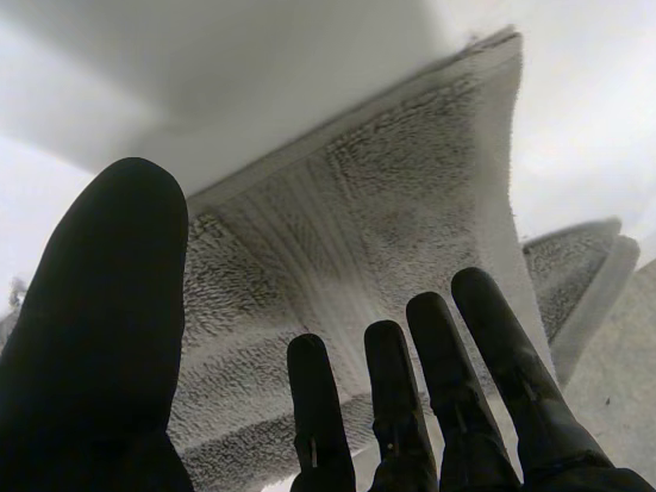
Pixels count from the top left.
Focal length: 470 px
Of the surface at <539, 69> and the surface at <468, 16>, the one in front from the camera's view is the surface at <468, 16>.
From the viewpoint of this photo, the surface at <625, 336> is 553 millimeters away.
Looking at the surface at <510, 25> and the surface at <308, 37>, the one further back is the surface at <510, 25>.
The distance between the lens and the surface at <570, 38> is 151 millimeters.
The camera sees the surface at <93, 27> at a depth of 87 millimeters.
